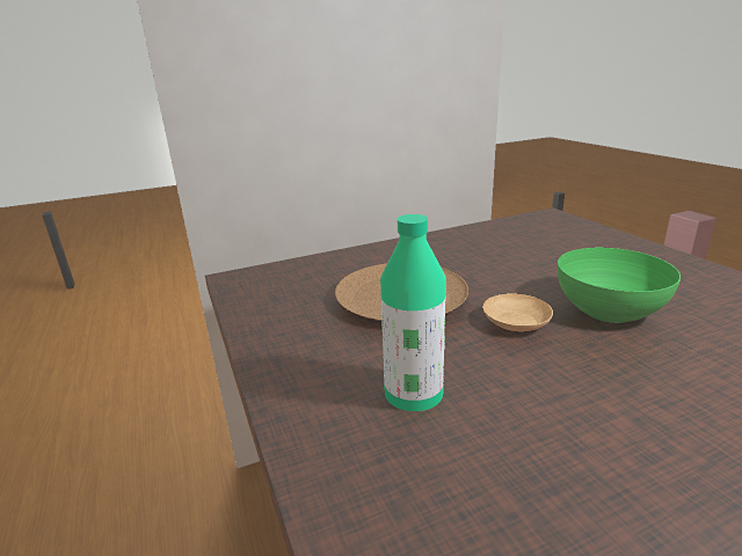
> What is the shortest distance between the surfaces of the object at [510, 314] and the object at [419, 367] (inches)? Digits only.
5.3
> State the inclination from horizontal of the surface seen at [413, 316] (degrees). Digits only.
90
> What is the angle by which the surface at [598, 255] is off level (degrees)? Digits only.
83
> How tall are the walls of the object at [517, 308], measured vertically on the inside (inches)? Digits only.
0.8
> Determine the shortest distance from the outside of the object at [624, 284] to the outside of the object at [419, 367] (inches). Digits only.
9.2
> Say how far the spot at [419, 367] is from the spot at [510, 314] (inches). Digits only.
10.1
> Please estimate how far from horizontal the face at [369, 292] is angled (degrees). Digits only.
0
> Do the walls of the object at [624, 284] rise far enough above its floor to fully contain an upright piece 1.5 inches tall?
Yes
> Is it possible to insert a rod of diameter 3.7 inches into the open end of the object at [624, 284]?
Yes
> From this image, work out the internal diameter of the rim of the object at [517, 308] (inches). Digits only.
3.6
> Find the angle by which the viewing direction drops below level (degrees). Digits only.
25
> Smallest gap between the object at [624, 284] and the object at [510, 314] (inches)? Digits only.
1.2
